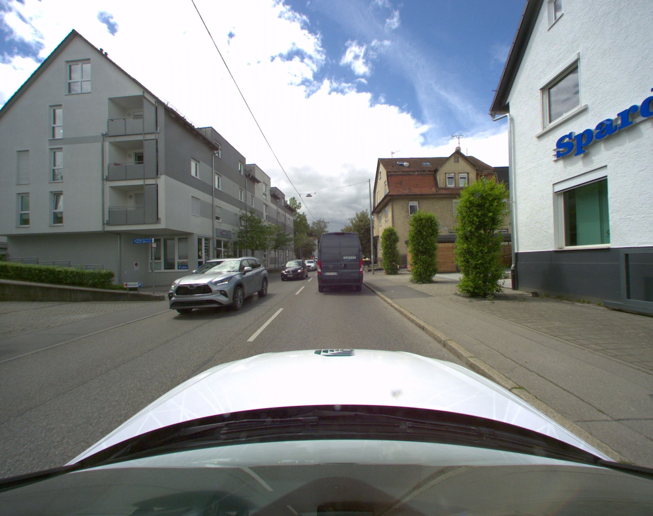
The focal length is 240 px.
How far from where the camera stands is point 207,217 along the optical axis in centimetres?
1991

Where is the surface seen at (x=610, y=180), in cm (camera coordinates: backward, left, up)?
(-582, -664, 178)

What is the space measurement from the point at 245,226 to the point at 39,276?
1328 centimetres

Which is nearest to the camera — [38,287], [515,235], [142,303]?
[515,235]

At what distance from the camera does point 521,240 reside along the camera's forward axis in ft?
28.2

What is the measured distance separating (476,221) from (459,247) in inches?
35.3

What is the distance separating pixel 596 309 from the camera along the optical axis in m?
5.62

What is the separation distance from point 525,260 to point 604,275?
7.99 feet

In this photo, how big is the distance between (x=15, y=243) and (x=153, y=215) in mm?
11963

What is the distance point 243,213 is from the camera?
26.4 metres

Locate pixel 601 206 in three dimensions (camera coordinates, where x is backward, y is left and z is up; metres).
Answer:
(-6.14, -6.79, 1.25)

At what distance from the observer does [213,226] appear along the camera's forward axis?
2053 cm

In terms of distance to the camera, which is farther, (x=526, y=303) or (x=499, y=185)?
(x=499, y=185)

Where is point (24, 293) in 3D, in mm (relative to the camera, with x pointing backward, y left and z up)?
(-10864, 13616, -1611)

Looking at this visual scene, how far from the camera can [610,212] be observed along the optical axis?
5815 mm

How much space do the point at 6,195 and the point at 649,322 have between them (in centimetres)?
3100

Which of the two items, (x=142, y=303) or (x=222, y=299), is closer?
(x=222, y=299)

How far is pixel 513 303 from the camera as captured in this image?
264 inches

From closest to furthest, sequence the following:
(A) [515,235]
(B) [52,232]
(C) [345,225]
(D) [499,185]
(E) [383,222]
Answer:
(D) [499,185] < (A) [515,235] < (B) [52,232] < (E) [383,222] < (C) [345,225]

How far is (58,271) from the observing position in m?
12.7

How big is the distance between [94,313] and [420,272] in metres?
13.2

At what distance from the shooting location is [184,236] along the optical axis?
59.8 ft
